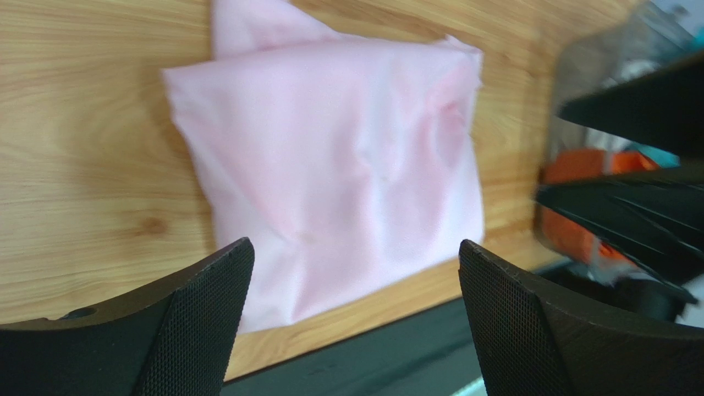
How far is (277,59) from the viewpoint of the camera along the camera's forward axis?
0.715ft

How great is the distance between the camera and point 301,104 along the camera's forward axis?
0.23m

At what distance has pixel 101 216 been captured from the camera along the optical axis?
7.58 inches

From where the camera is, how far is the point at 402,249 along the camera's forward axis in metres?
0.28

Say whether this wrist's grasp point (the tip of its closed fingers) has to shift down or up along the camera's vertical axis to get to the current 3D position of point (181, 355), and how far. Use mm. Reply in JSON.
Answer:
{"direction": "down", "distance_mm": 19}

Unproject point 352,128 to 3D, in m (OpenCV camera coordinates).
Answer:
(-0.003, -0.052, 0.252)

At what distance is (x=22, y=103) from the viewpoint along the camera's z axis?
0.17 metres

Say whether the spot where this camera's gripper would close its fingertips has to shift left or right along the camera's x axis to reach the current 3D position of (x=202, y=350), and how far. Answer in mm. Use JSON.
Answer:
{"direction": "left", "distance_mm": 43}

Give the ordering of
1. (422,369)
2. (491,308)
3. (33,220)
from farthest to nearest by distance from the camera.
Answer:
1. (422,369)
2. (33,220)
3. (491,308)

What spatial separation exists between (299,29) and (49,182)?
0.17 metres

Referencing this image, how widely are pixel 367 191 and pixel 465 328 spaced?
240 millimetres

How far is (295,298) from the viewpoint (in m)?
0.25

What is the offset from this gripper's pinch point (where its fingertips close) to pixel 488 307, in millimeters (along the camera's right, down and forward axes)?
(43, 15, -36)

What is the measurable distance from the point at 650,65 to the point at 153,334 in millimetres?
650

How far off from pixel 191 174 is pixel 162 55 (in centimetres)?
6.9

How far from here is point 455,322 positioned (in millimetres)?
397

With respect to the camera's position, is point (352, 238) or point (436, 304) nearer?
point (352, 238)

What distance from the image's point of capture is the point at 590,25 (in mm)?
486

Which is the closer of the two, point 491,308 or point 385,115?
point 491,308

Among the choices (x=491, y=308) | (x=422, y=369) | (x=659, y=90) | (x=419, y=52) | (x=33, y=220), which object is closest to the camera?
(x=491, y=308)

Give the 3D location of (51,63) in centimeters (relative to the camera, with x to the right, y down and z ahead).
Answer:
(-14.8, -6.7, 17.2)

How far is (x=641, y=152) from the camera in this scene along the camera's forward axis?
489mm

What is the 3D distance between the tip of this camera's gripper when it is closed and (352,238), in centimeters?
11.5

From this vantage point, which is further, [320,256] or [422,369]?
[422,369]

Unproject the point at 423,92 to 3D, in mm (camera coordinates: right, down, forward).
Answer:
(54, -89, 290)

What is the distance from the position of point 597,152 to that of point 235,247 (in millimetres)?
410
